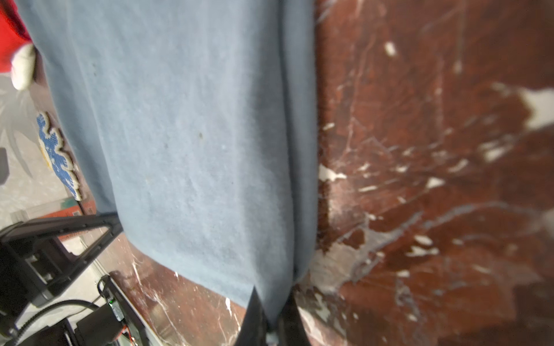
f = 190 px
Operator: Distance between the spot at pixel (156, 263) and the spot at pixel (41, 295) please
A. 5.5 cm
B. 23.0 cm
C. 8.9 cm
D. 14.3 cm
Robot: C.
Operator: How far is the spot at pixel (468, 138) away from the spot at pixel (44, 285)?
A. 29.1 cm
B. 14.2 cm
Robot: A.
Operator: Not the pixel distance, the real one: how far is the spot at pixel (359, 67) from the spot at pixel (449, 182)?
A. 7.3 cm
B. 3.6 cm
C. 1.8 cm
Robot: B.
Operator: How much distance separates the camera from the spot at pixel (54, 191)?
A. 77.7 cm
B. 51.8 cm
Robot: B.
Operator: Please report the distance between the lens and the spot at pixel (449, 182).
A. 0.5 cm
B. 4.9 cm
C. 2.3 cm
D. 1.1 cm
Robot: B.
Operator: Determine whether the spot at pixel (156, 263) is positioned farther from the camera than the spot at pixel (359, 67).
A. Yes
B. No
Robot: A.
